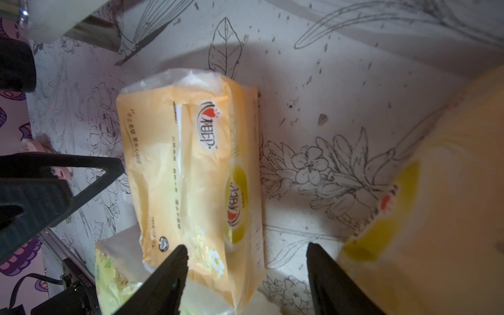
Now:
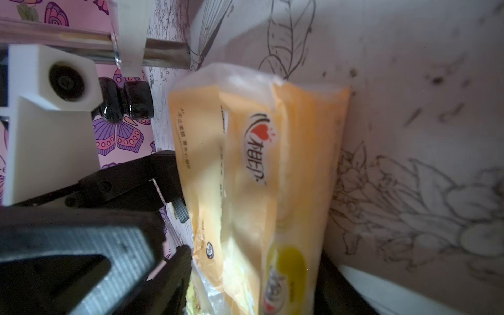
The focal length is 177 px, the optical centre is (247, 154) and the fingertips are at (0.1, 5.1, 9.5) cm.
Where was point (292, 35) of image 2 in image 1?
[226, 61]
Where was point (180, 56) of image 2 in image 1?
[106, 35]
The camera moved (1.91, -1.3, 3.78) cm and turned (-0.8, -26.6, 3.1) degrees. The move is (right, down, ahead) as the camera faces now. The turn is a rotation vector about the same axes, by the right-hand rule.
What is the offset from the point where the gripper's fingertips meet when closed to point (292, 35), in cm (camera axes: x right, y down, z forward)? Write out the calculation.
Same point in image 1: (226, 61)
Lens distortion: small, but non-square pixels can throw off triangulation
Depth by eye ≈ 8.4 cm
Right of the camera ≈ 2.1 cm
Down from the camera ≈ -5.3 cm
From the fingertips = (right, down, depth) - fingertips = (2.1, -5.3, 8.4) - (0.1, 5.1, 9.5) = (2.0, -10.4, -1.1) cm
Between the fingers? no
